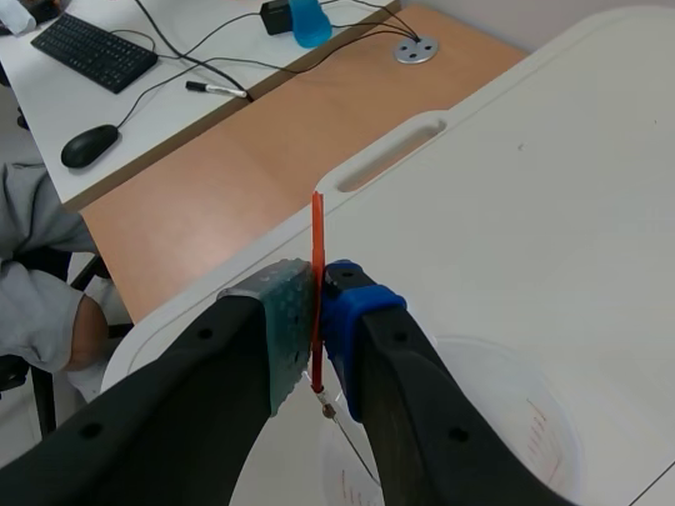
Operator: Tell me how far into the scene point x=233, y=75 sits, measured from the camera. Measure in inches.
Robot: 35.2
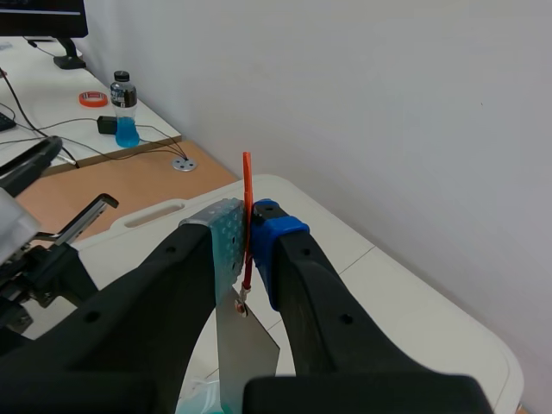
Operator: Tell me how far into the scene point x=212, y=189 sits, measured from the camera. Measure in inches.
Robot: 38.7
